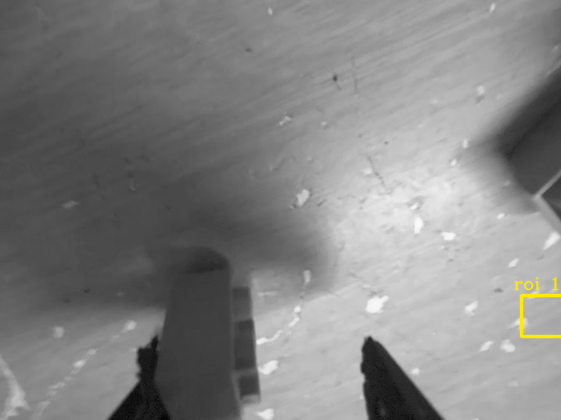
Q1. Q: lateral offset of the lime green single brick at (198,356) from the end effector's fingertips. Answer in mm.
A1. left by 17 millimeters

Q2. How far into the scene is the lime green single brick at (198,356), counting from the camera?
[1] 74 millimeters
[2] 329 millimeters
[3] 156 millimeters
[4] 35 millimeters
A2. [1] 74 millimeters

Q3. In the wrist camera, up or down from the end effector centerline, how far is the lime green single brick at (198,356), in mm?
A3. up by 19 millimeters

